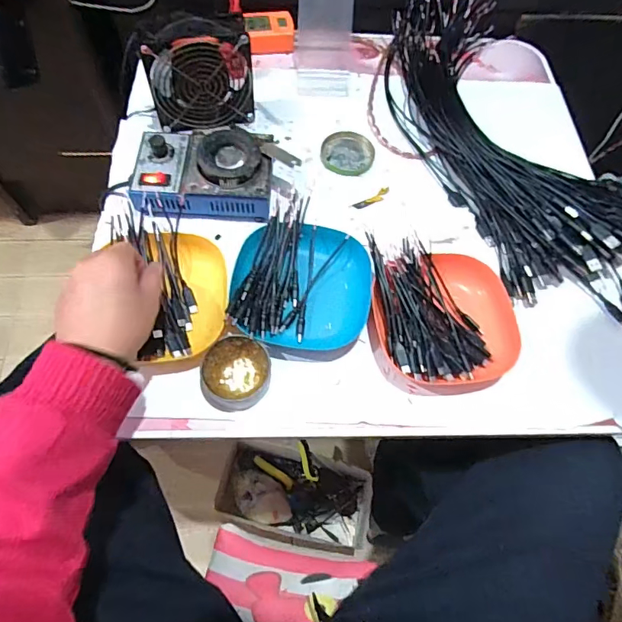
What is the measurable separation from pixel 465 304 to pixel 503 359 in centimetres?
6.9

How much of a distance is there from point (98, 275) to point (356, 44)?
53.2 cm

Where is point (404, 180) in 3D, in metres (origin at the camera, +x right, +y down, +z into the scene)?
(0.116, -0.161, 0.561)

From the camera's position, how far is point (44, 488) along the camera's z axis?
29.6 centimetres

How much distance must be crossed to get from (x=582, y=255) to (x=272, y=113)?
414 mm

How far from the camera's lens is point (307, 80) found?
629 millimetres

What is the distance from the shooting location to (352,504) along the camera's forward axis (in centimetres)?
85.2

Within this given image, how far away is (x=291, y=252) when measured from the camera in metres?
0.481

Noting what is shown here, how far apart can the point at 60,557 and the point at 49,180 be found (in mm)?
921

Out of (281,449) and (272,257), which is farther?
(281,449)

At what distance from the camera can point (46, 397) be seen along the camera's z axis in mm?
314

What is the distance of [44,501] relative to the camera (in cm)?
29.5

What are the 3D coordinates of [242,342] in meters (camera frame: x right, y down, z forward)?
(-0.066, 0.030, 0.444)

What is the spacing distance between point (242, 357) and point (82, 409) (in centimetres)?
16.5

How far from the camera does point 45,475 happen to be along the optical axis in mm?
298

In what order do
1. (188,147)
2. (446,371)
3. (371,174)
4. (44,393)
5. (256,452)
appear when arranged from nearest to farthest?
1. (44,393)
2. (446,371)
3. (188,147)
4. (371,174)
5. (256,452)

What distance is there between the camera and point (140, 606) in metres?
0.438

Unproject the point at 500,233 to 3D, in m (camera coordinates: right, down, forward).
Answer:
(0.217, -0.089, 0.524)

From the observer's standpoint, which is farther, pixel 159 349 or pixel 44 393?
pixel 159 349

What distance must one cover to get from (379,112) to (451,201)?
0.163 m

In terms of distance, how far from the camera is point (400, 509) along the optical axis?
30.31 inches

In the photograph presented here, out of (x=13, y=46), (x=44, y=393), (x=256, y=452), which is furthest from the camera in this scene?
(x=256, y=452)

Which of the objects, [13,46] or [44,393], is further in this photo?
[13,46]
